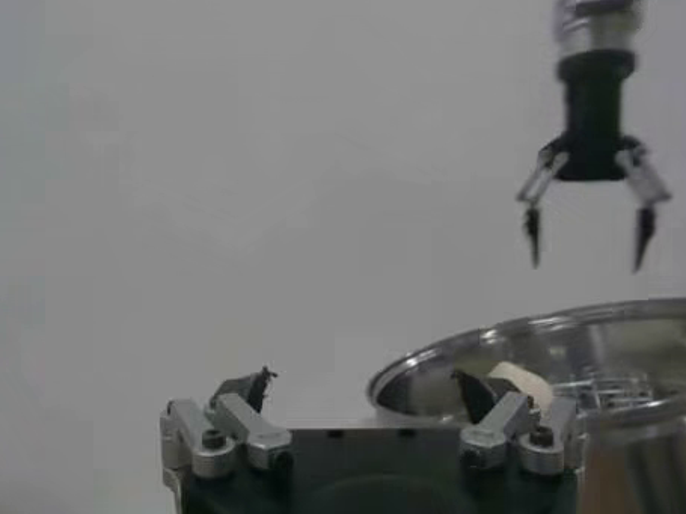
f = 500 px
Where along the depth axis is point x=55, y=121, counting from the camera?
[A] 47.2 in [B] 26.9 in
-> B
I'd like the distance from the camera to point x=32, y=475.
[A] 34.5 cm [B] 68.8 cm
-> B
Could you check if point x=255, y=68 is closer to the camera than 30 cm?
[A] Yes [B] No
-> B
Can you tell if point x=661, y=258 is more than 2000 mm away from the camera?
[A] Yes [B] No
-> B
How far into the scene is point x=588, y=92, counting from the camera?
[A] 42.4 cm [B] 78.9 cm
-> A
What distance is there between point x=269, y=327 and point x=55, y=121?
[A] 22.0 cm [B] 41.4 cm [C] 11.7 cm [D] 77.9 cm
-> B
